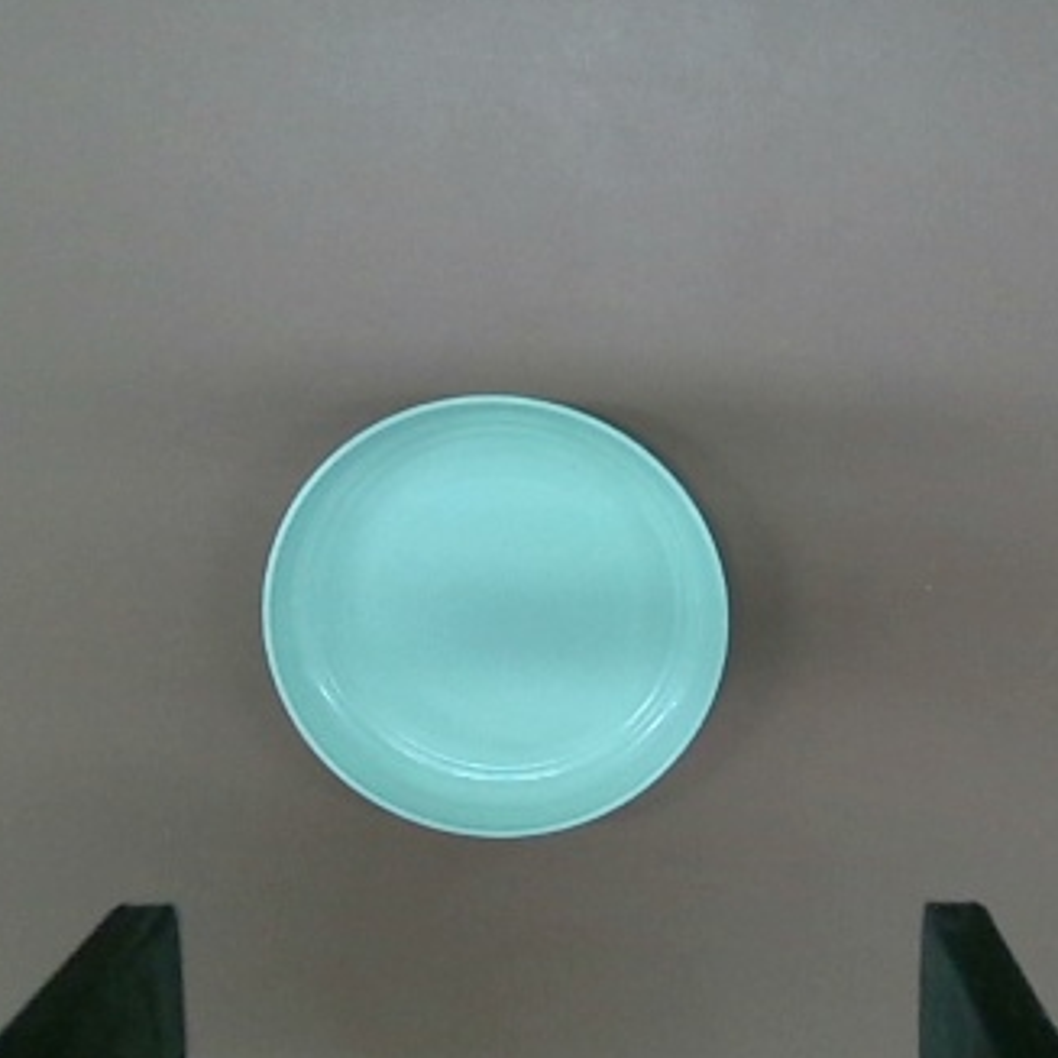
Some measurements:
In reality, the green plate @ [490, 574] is 19.7 centimetres wide.
